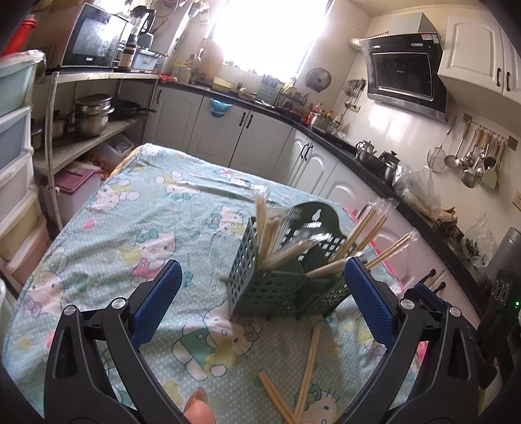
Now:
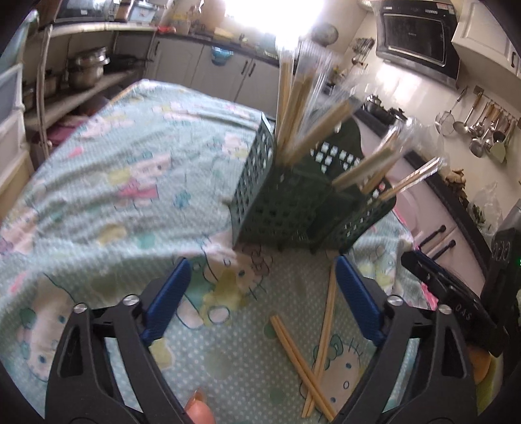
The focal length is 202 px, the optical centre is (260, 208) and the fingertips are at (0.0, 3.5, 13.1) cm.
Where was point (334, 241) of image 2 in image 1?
[317, 308]
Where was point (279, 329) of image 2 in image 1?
[265, 381]
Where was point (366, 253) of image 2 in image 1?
[349, 313]
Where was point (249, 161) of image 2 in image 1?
[240, 254]
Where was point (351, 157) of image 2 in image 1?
[331, 237]
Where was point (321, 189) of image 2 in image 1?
[298, 279]
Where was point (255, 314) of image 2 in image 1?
[247, 370]
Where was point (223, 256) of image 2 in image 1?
[221, 328]
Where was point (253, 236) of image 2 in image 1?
[245, 310]
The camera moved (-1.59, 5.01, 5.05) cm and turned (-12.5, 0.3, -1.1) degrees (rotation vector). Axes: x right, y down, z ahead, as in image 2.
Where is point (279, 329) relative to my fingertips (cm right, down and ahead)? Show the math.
In image 1: (265, 381)
Lens distortion: too large to triangulate
Depth by eye ≈ 16.0 cm
Right of the camera ≈ 1.8 cm
Down from the camera ≈ 11.1 cm
Offset = (right, down, depth) - fingertips = (1.8, 11.1, 16.0) - (0.0, 3.5, 13.1) = (1.8, 7.6, 2.9) cm
Between the fingers? no
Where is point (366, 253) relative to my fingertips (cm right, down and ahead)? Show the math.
In image 1: (349, 313)
Lens distortion: too large to triangulate
Depth by eye ≈ 29.3 cm
Right of the camera ≈ 17.5 cm
Down from the camera ≈ 7.5 cm
Offset = (right, down, depth) - fingertips = (17.5, 7.5, 29.3) - (0.0, 3.5, 13.1) = (17.5, 4.0, 16.2) cm
Between the fingers? no
